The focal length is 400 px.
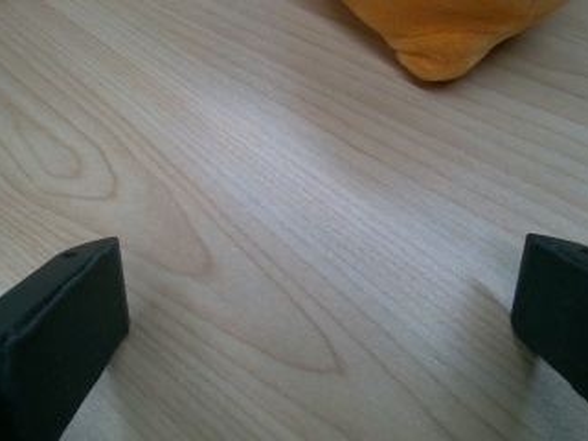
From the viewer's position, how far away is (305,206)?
0.366ft

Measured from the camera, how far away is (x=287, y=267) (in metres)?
0.10

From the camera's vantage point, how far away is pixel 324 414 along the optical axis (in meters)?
0.09

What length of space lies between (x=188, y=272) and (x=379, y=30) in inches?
3.83

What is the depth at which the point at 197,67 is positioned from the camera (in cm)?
13.5

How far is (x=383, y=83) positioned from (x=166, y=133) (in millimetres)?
72

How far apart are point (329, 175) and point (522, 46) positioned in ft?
0.29

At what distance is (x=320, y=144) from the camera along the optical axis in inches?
4.78

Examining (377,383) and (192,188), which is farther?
(192,188)

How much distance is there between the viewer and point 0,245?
103mm

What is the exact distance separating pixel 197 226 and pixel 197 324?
26mm

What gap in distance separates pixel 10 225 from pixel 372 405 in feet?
0.34

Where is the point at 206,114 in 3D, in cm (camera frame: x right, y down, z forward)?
(-2.8, -3.4, 12.6)

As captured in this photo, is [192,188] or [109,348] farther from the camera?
[192,188]

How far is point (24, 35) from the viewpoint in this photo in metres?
0.14

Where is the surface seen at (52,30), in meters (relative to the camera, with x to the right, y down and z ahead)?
(-0.088, -0.069, 0.142)

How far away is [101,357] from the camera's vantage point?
0.07 metres

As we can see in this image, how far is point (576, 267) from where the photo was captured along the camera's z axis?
0.233ft

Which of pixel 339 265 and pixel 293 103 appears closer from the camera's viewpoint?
pixel 339 265

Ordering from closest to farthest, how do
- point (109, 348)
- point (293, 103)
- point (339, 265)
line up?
point (109, 348) → point (339, 265) → point (293, 103)

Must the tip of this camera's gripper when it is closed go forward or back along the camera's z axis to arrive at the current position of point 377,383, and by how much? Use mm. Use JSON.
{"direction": "back", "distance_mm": 21}

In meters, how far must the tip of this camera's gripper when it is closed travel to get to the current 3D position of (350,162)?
0.03

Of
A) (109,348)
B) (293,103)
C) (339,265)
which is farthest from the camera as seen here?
(293,103)

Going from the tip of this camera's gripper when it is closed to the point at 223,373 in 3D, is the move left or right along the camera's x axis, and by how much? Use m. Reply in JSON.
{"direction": "left", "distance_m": 0.022}

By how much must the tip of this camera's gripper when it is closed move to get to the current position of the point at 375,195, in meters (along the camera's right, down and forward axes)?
(0.018, -0.016, 0.001)

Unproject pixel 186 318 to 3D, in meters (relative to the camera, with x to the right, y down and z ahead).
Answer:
(-0.026, 0.024, 0.096)

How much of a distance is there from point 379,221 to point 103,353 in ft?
0.24
